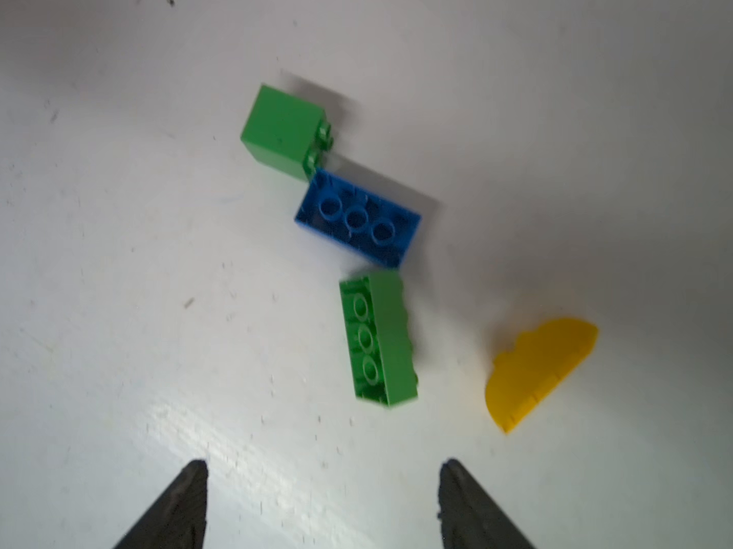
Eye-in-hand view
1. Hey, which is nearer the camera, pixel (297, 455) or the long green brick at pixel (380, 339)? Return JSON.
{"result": "long green brick at pixel (380, 339)"}
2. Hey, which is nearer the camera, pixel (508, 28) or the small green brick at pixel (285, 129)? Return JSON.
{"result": "small green brick at pixel (285, 129)"}
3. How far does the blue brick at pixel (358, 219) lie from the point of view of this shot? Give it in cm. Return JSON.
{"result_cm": 19.5}
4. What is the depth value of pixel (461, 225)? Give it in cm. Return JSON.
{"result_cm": 21.4}
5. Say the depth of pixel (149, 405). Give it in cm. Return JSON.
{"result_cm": 20.2}
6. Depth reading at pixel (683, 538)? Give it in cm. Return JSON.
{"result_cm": 20.4}
